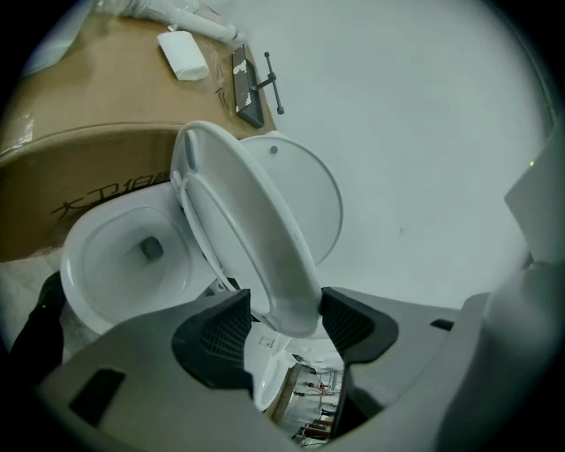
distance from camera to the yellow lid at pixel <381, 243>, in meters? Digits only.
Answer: not visible
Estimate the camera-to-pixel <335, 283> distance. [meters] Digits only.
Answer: 0.604
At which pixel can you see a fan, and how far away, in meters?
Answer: not found
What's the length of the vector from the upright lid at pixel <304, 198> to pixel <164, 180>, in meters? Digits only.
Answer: 0.378
